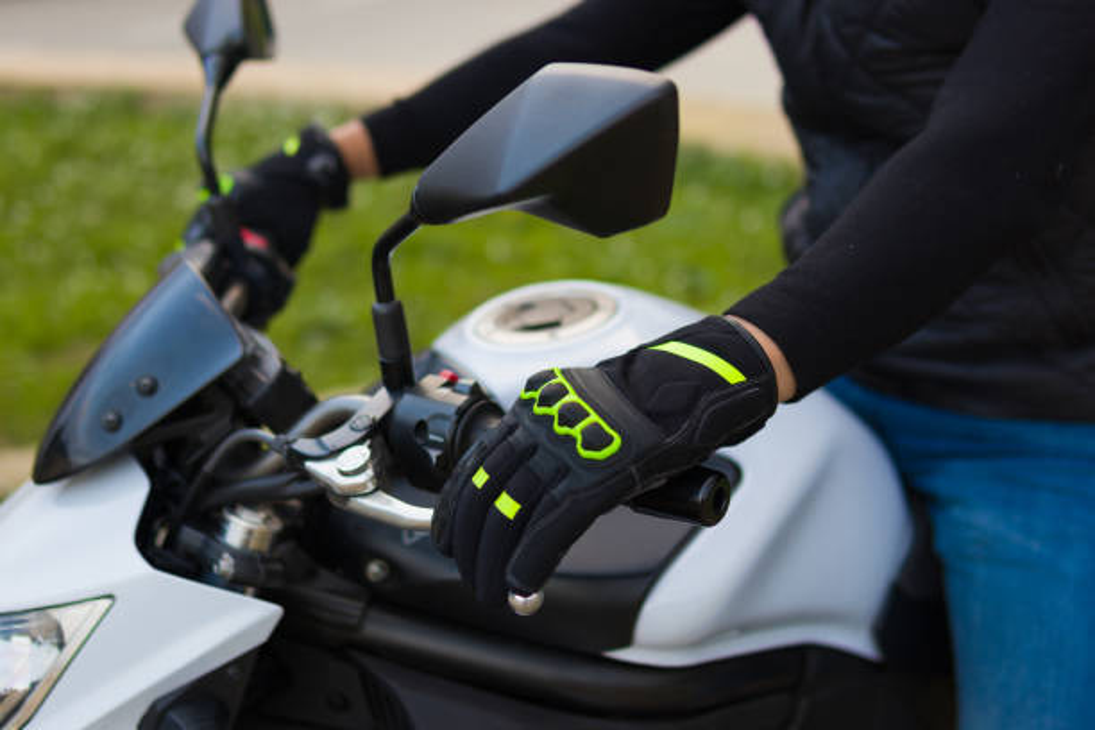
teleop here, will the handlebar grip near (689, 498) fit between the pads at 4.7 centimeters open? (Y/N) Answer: Y
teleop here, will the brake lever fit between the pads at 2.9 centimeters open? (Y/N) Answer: Y
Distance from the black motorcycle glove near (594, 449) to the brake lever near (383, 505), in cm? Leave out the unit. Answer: 14.1
